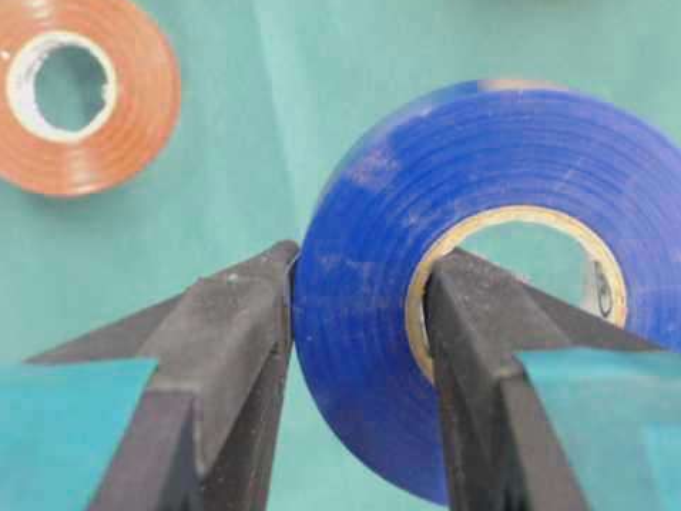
1. Point to the blue tape roll, then give the depth in inches.
(522, 182), 5 in
2. What's the distance from my viewpoint to the point at (97, 124) in inches? Roughly is fine. Number only.
12
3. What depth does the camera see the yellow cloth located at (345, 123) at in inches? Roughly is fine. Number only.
Yellow cloth not found
